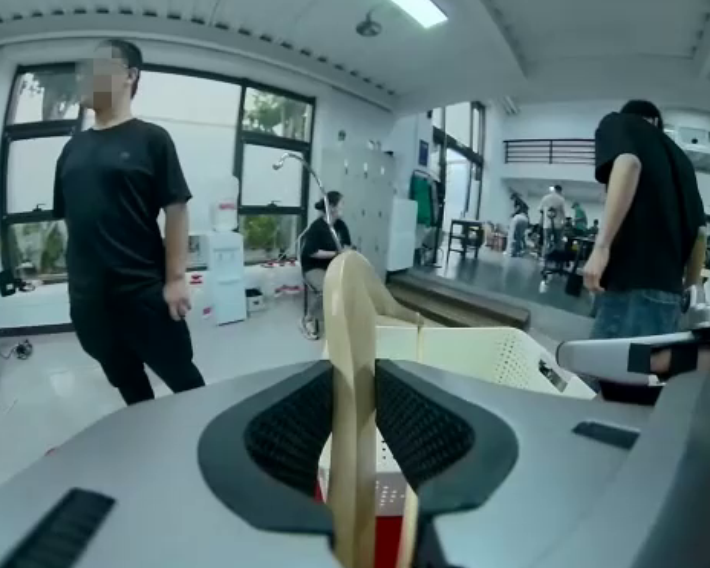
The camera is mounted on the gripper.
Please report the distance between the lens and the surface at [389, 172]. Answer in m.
2.74 m

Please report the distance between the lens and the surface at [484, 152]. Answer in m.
5.25 m

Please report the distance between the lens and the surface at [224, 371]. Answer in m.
1.54 m

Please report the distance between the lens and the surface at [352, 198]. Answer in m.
2.49 m

